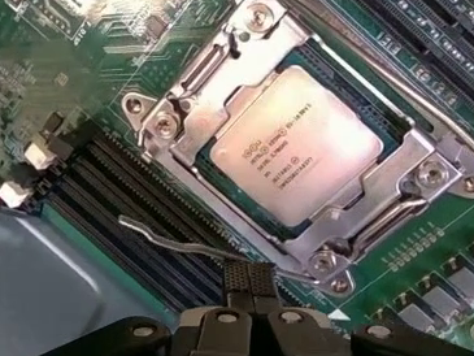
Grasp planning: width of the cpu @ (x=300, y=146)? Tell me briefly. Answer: 1.5 in or so.
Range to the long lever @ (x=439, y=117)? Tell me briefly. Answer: It's roughly 5.7 in from the lens.
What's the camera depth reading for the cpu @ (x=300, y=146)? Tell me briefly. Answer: About 6.0 in from the camera.
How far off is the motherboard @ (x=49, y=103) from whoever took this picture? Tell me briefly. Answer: It's roughly 7.0 in from the lens.
